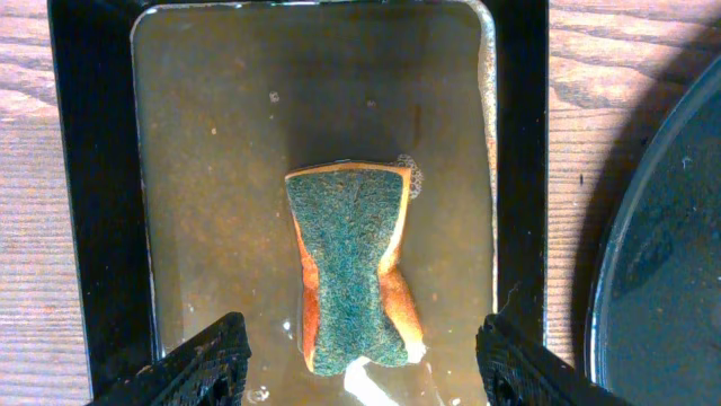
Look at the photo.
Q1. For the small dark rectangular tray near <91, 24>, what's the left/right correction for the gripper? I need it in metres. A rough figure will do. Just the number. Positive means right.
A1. -0.11

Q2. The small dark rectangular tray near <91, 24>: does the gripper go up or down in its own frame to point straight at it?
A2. up

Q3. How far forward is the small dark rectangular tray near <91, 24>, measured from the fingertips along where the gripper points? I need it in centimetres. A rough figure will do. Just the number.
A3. 9

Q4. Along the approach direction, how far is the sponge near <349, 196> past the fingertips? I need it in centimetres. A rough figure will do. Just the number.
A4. 6

